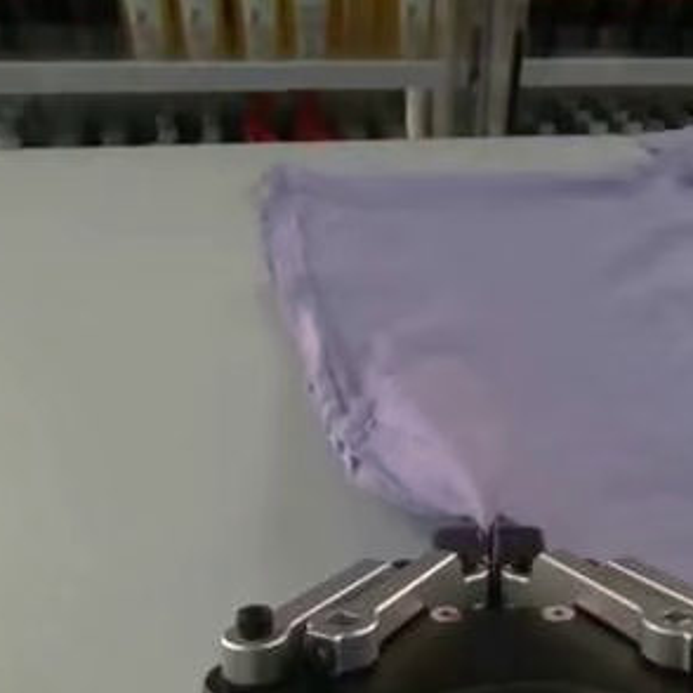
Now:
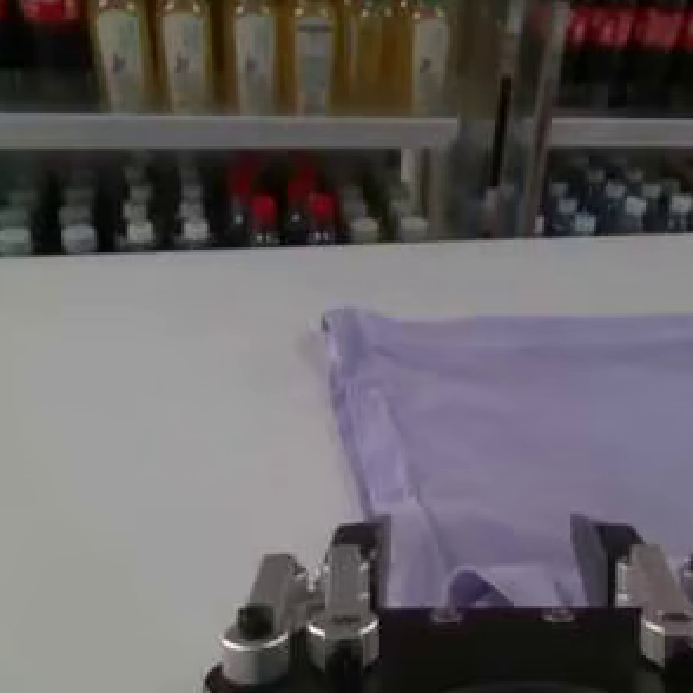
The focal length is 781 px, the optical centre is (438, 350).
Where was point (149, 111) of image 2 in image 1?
[169, 59]
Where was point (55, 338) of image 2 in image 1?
[70, 197]
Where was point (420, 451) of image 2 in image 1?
[320, 263]
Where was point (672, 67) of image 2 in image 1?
[644, 9]
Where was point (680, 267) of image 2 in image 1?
[573, 157]
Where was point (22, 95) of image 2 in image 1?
[61, 46]
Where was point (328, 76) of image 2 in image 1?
[324, 24]
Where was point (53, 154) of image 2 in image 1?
[89, 99]
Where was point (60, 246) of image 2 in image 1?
hidden
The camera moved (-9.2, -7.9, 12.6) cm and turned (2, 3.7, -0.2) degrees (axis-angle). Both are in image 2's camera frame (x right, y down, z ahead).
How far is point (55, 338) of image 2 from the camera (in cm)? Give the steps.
Match in image 1: (70, 197)
Lens distortion: small
Without the rotation = (70, 197) rotated by (-2, -3.7, 0.2) degrees = (9, 219)
Parallax in y = 219 - 338 = -119 px
Pixels from centre = 219 - 350 = -131 px
Depth = (focal length * move down - pixels from centre * move ahead) / parallax = (781 * (-7.9) - (-131) * 12.6) / (-119) = (-6169.9 - (-1650.6)) / (-119) = -4519.3 / (-119) = 38.0 cm
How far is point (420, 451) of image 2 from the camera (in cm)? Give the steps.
Match in image 1: (320, 263)
Lens distortion: small
Without the rotation = (320, 263) rotated by (-2, -3.7, 0.2) degrees = (269, 289)
Parallax in y = 289 - 451 = -162 px
Pixels from centre = 289 - 350 = -61 px
Depth = (focal length * move down - pixels from centre * move ahead) / parallax = (781 * (-7.9) - (-61) * 12.6) / (-162) = (-6169.9 - (-768.6)) / (-162) = -5401.3 / (-162) = 33.3 cm
